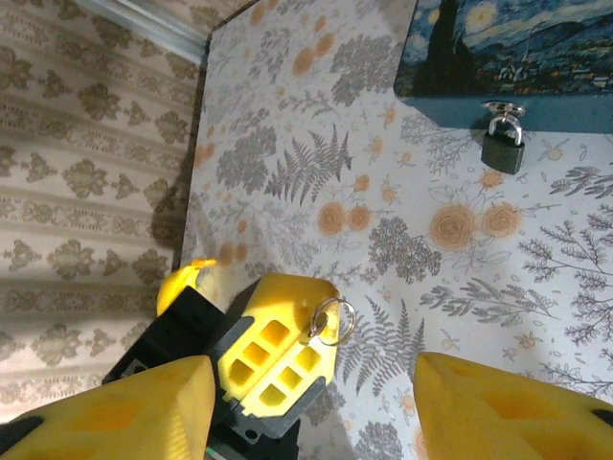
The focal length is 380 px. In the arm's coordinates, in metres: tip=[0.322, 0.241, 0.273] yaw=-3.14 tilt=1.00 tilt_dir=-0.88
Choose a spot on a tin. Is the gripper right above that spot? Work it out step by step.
Tin: pixel (517, 43)
Going straight down, the gripper lands at: (560, 342)
Error right in the image ≈ 0.025 m, ignoring height (the point only appears left of the landing spot because of the viewpoint)
Error up in the image ≈ 0.195 m
Image right, in the arm's axes = (cos(yaw), sin(yaw)) = (cos(-3.14), sin(-3.14)) = (-1.000, -0.002)
Image up, in the arm's axes = (-sin(yaw), cos(yaw)) = (0.002, -1.000)
Move = error right × image right + error up × image up = 0.025 × (-1.000, -0.002) + 0.195 × (0.002, -1.000) = (-0.025, -0.195) m
New position = tip + move = (0.322, 0.241) + (-0.025, -0.195) = (0.297, 0.046) m
Length of the move = √((-0.025)² + (-0.195)²) = 0.197 m
Lined up (within 0.02 m)? 0.197 ≥ 0.02, so no
